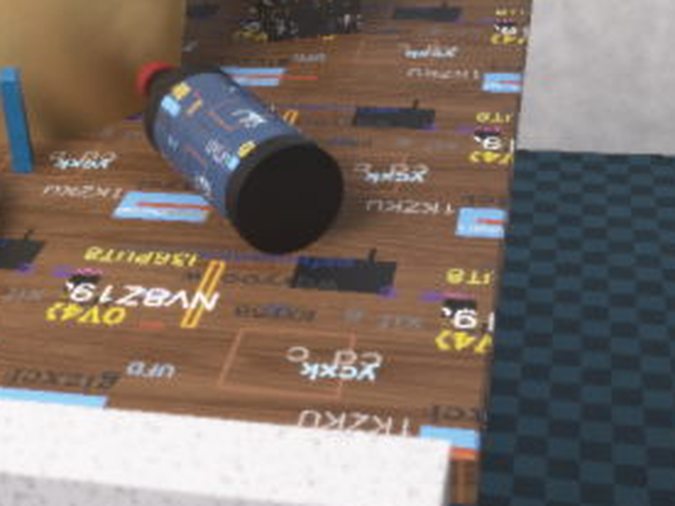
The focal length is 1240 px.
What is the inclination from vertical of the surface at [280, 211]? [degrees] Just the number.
0
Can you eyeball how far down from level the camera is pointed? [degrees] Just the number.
30
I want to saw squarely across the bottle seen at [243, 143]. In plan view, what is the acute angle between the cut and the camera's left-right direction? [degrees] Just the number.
27
